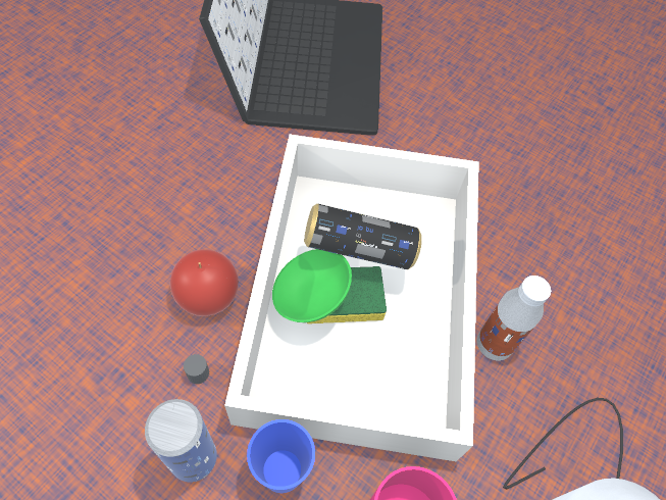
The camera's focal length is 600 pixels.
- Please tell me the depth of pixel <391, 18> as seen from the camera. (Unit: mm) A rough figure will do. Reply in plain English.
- The z-distance from the camera to pixel <391, 18> is 1075 mm.
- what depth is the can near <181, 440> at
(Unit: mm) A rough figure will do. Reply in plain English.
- The estimated depth of the can near <181, 440> from the camera is 550 mm.
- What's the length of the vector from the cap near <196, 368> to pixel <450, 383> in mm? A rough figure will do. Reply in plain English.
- Pixel <450, 383> lies at a distance from the cap near <196, 368> of about 298 mm.
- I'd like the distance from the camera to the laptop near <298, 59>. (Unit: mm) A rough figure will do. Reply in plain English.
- The laptop near <298, 59> sits 989 mm from the camera.
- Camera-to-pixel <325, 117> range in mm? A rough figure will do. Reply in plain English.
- The distance between the lens and pixel <325, 117> is 928 mm.
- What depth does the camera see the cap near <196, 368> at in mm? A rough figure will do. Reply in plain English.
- From the look of it, the cap near <196, 368> is 694 mm from the camera.
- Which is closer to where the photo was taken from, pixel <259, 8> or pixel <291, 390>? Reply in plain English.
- From the camera's viewpoint, the closer of pixel <259, 8> and pixel <291, 390> is pixel <291, 390>.
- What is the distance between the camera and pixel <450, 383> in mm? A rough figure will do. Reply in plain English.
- The z-distance from the camera to pixel <450, 383> is 716 mm.
